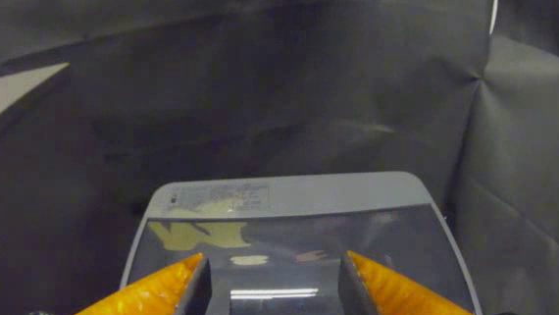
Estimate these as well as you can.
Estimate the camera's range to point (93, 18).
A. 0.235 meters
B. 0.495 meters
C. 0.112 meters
B
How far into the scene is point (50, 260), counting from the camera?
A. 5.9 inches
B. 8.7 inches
B
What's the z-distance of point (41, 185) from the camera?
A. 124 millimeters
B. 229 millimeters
B
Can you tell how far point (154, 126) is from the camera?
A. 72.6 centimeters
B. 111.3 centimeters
A
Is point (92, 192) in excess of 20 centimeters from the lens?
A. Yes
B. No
A
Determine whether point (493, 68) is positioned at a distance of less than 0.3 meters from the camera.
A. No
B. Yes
A
